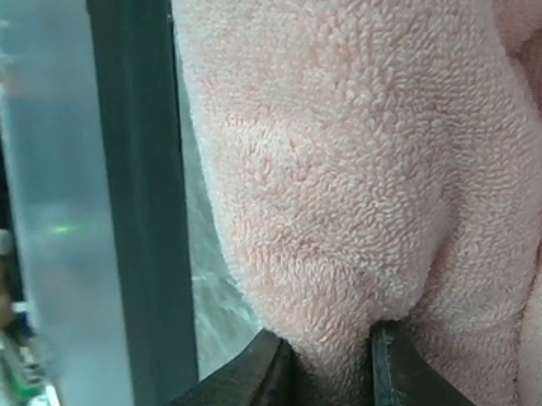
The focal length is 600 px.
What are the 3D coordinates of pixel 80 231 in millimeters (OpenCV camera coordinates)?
(-159, 25, 532)

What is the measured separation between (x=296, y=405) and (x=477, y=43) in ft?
0.243

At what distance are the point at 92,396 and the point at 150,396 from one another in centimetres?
18.3

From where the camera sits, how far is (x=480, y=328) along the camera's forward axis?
0.130 m

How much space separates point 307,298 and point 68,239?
1.643 feet

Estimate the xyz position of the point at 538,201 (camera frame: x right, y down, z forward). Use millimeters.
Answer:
(57, -1, 122)

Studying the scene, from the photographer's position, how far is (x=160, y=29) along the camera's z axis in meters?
0.334

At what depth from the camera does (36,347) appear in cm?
82.4

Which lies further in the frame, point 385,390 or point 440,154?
point 440,154

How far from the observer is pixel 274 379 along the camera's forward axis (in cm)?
9.6

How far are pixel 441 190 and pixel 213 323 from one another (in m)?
0.231

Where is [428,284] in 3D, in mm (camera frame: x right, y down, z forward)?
(34, 18, 124)

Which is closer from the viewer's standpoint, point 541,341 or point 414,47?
point 414,47

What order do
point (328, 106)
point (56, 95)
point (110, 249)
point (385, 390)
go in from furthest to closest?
point (56, 95), point (110, 249), point (328, 106), point (385, 390)

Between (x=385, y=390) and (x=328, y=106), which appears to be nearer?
(x=385, y=390)

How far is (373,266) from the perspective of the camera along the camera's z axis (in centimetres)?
11.5

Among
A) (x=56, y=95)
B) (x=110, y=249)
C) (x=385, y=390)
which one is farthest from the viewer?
(x=56, y=95)

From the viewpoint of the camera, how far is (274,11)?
11.2 centimetres

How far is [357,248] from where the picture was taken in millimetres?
114

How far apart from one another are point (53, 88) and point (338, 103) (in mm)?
482

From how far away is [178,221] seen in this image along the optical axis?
345 millimetres

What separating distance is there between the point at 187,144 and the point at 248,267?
21.0 cm

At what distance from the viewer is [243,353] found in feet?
0.354
